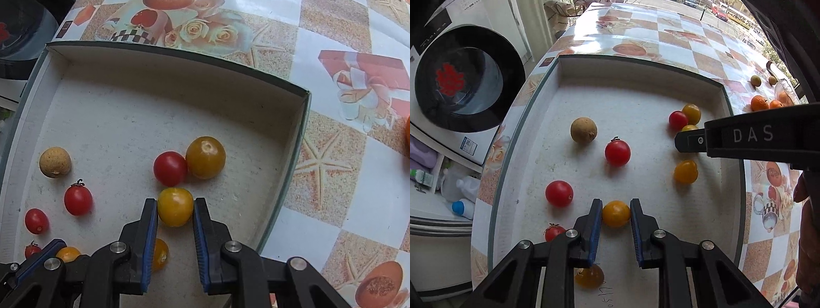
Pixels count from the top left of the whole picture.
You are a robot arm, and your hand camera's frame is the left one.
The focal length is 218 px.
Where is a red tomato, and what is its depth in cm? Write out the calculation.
Location: (169, 168)
Edges: (162, 153), (178, 184)
Span in the image = √((178 - 162)² + (184 - 153)²) = 35 px
Physical span ≈ 2.0 cm
Distance = focal length × physical span / span in the image = 218 × 2.0 / 35 = 12.5 cm
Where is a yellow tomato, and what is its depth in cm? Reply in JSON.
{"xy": [175, 205], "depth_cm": 11.1}
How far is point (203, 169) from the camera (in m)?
0.116
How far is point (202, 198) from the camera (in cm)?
11.9
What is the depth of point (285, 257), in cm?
11.0
